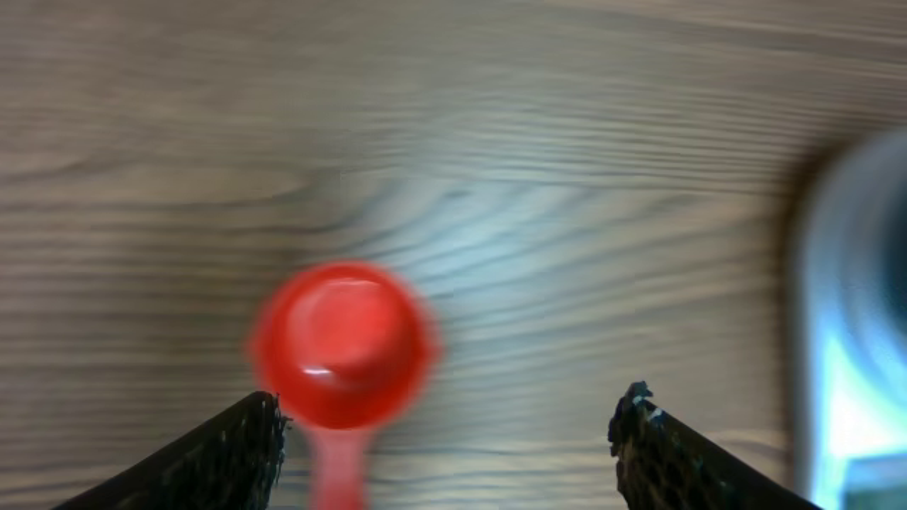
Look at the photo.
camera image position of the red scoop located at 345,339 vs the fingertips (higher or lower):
higher
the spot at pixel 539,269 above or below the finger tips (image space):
above
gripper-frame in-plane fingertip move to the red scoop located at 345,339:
left: 0.04 m; down: 0.04 m
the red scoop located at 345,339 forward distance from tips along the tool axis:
0.08 m
